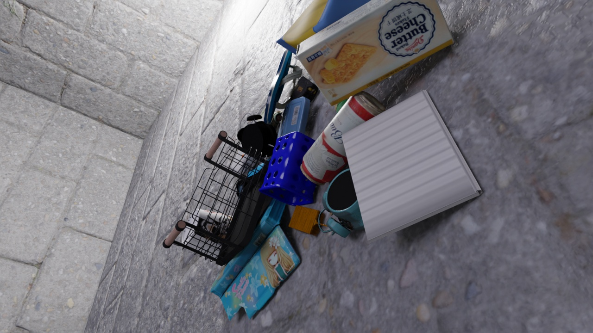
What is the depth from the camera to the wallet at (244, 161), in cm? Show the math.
Edges: (230, 154), (249, 172)
Physical size across the view ≈ 7.0 cm
Apparent size = √((249 - 230)² + (172 - 154)²) = 26 px
Focal length ≈ 430 px
Distance from the camera = focal length · physical size / apparent size = 430 · 7.0 / 26 = 115.8 cm
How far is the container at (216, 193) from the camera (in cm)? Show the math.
Edges: (223, 130), (166, 248)
Physical size across the view ≈ 26.9 cm
Apparent size = √((223 - 166)² + (248 - 130)²) = 131 px
Distance from the camera = focal length · physical size / apparent size = 430 · 26.9 / 131 = 88.3 cm
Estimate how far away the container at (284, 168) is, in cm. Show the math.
Edges: (295, 131), (295, 206)
Physical size across the view ≈ 14.1 cm
Apparent size = 206 - 131 = 75 px
Distance from the camera = focal length · physical size / apparent size = 430 · 14.1 / 75 = 80.8 cm
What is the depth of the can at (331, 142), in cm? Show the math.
Edges: (374, 97), (309, 180)
Physical size across the view ≈ 17.8 cm
Apparent size = √((374 - 309)² + (180 - 97)²) = 105 px
Distance from the camera = focal length · physical size / apparent size = 430 · 17.8 / 105 = 72.9 cm
